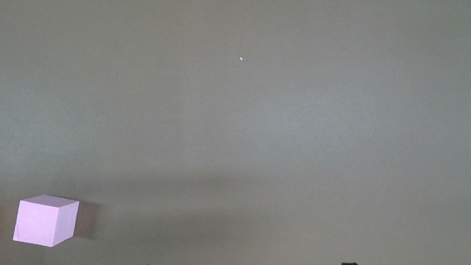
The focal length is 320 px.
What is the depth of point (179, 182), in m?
0.558
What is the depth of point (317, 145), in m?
0.567
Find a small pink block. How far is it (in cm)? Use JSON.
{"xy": [46, 217], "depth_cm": 49.2}
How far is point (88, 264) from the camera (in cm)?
55.4
